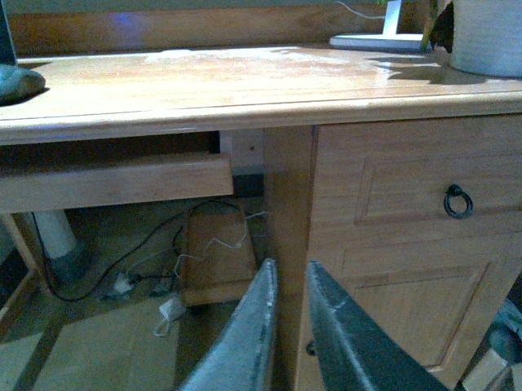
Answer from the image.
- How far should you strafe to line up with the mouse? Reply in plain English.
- Measured left/right from the fingertips, the mouse sits 295 mm to the left.
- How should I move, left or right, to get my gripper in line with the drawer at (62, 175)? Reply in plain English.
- Relative to my fingers, the drawer at (62, 175) is on my left.
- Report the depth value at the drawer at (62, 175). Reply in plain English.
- The camera is separated from the drawer at (62, 175) by 350 mm.
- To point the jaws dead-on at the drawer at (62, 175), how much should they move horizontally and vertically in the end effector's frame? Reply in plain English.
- The alignment correction needed for the drawer at (62, 175) in the gripper frame is 225 mm to the left and 83 mm down.
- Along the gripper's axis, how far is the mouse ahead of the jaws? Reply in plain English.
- The remaining forward travel before the fingers are even with the mouse is 323 mm.
